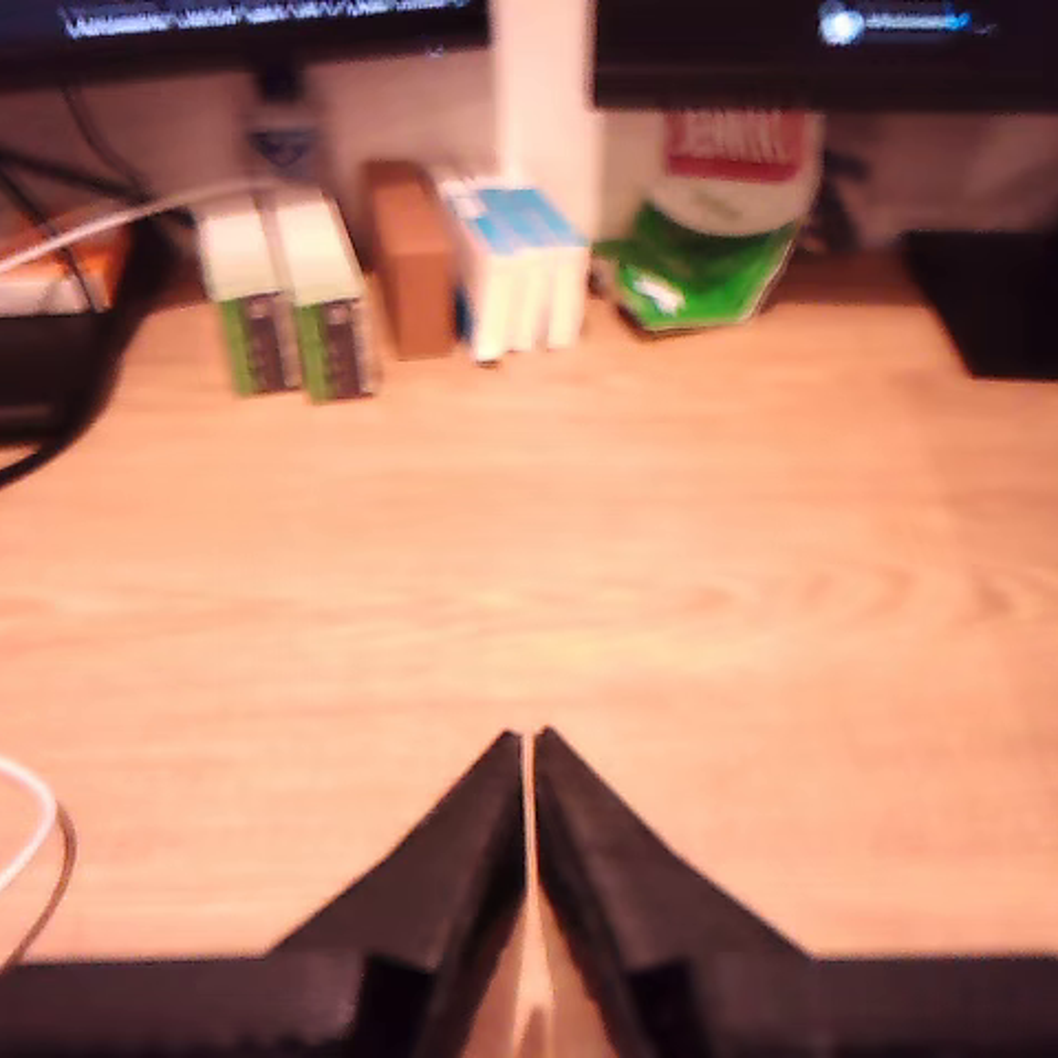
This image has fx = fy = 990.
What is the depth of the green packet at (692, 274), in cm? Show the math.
Actual span ≈ 8.9 cm
Opposite edges: (605, 261), (770, 286)
Apparent span = √((770 − 605)² + (286 − 261)²) = 167 px
Distance = focal length × actual span ÷ apparent span = 990 × 8.9 ÷ 167 = 52.8 cm
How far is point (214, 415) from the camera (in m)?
0.452
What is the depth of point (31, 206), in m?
0.512
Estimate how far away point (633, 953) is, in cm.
7.8
